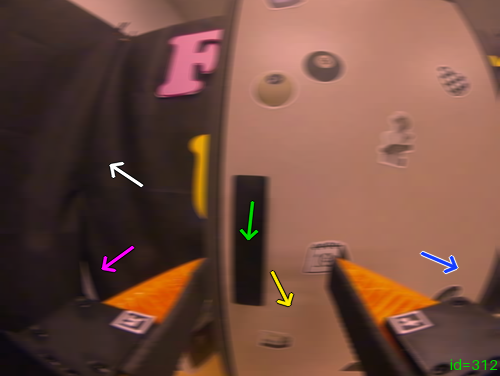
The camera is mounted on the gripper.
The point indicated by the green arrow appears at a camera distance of 22.5 cm.
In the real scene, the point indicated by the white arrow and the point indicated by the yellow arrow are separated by 77.1 cm, point to point.
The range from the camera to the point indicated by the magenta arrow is 74.3 cm.
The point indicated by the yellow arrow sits 24.4 cm from the camera.
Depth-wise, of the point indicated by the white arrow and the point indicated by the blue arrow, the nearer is the point indicated by the blue arrow.
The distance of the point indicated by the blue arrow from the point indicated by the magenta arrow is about 98.9 cm.
